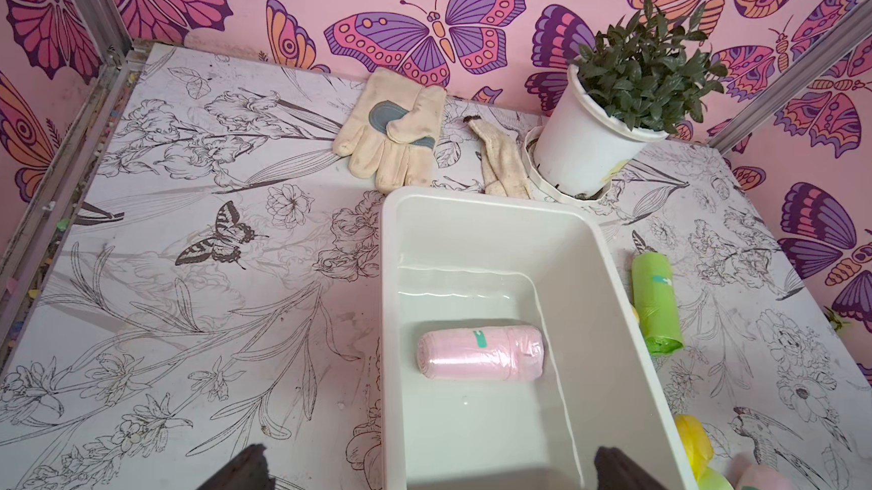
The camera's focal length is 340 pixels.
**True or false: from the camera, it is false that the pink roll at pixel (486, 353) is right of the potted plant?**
True

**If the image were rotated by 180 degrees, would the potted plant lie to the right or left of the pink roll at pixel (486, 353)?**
Left

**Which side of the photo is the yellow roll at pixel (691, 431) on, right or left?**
Right

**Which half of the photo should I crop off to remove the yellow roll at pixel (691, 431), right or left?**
Right

